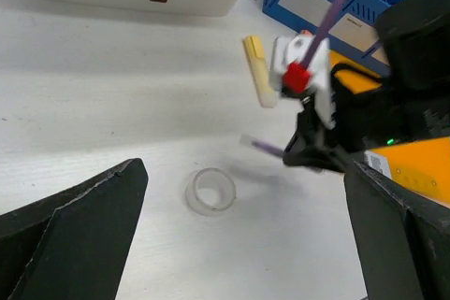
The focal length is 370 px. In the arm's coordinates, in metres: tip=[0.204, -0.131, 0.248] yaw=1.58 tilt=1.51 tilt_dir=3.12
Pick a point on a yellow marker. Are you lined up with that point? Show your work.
Yellow marker: at (252, 43)
Going straight down, the gripper lands at: (106, 280)
Gap right in the image ~ 0.122 m
Gap up in the image ~ 0.342 m
Image right, in the arm's axes = (cos(yaw), sin(yaw)) = (cos(1.58), sin(1.58)) = (-0.009, 1.000)
Image up, in the arm's axes = (-sin(yaw), cos(yaw)) = (-1.000, -0.009)
Move = gap right * image right + gap up * image up = 0.122 * (-0.009, 1.000) + 0.342 * (-1.000, -0.009) = (-0.343, 0.119) m
Target = tip + move = (0.204, -0.131) + (-0.343, 0.119) = (-0.139, -0.012) m
Length of the move = sqrt((-0.343)**2 + 0.119**2) = 0.363 m
Lined up (within 0.02 m)? 0.363 >= 0.02, so no
